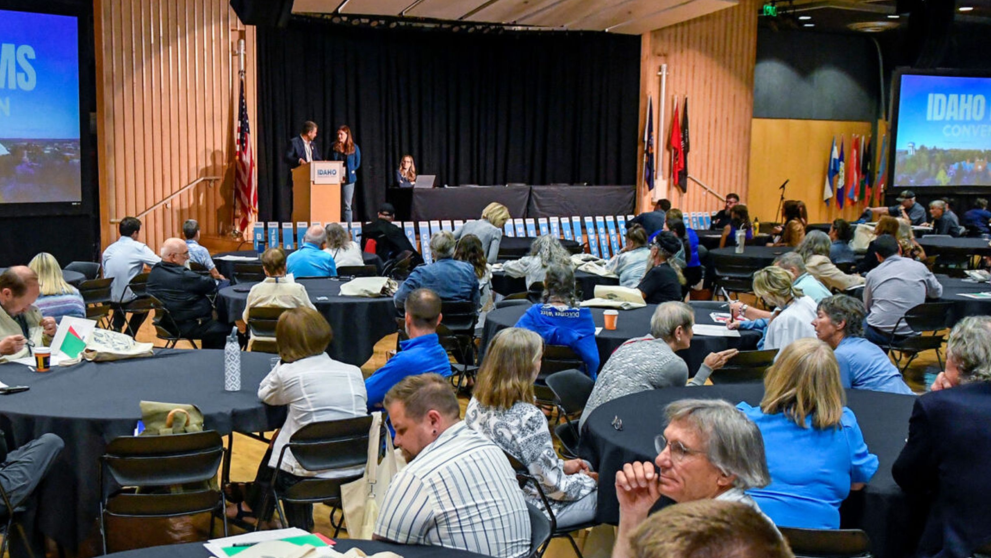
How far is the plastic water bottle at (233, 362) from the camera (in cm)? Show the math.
Opposite edges: (233, 326), (233, 391)
True size ≈ 30.3 cm
Apparent size = 391 - 326 = 65 px
Focal length ≈ 1080 px
Distance from the camera = focal length · true size / apparent size = 1080 · 30.3 / 65 = 503.4 cm
